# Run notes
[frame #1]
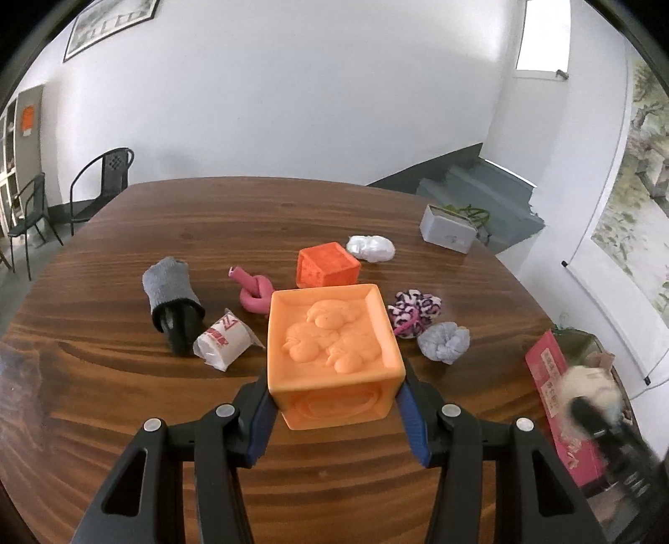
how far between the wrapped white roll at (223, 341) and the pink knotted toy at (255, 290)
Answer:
It comes to 8.7 cm.
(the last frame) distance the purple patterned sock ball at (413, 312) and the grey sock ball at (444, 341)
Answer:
The distance is about 4.8 cm.
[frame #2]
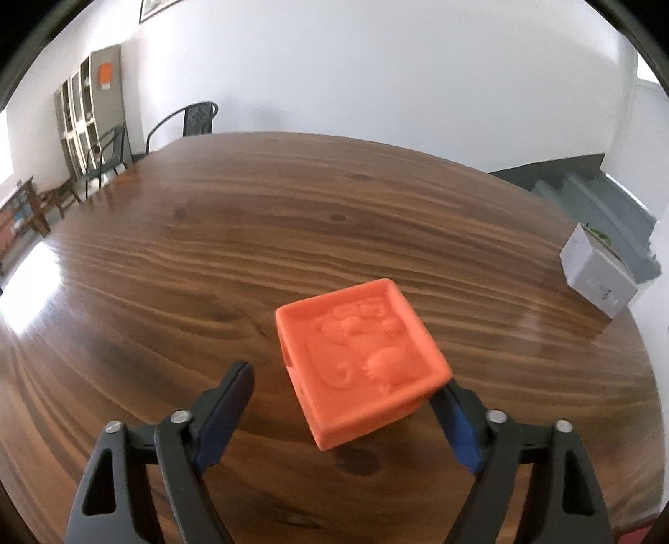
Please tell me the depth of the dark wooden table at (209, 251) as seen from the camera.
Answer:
It's 19.5 cm away.
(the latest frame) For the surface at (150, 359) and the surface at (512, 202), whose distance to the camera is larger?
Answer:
The surface at (512, 202) sits farther back.
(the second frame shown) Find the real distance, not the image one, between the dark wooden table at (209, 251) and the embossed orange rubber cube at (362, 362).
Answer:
Around 16.8 cm, point to point.
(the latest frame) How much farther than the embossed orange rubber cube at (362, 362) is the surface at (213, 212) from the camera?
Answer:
Something like 14.5 cm.
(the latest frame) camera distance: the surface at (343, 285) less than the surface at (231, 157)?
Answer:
Yes
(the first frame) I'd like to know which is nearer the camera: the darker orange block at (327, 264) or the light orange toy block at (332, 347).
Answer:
It looks like the light orange toy block is nearer.
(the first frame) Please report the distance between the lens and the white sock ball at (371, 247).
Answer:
Depth: 37.2 cm.
